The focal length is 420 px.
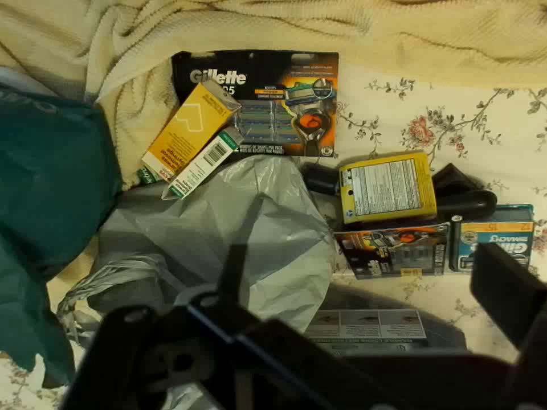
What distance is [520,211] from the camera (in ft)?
1.725

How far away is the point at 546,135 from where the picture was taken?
49.5cm

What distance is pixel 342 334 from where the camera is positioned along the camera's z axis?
1.638ft

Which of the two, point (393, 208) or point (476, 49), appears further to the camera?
point (393, 208)

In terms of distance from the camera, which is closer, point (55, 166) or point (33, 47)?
point (55, 166)

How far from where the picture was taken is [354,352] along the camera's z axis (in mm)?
472

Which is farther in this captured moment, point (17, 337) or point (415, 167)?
point (415, 167)

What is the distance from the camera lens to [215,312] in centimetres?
11.0

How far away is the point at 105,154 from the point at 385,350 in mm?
399

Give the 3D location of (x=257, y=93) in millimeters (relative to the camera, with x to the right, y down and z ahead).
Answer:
(-19, -136, 510)

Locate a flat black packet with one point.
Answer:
[287, 123]

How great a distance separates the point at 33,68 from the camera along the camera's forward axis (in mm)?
510

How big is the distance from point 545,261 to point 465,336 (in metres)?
0.174

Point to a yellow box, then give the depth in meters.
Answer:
(388, 187), 0.519 meters

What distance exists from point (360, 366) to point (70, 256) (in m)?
0.489

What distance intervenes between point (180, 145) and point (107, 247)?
0.172 metres

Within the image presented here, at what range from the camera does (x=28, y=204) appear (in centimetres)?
41.3

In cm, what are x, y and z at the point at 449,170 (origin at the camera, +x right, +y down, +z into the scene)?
(22.5, -4.4, 52.9)

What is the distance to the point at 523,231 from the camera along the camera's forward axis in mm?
524
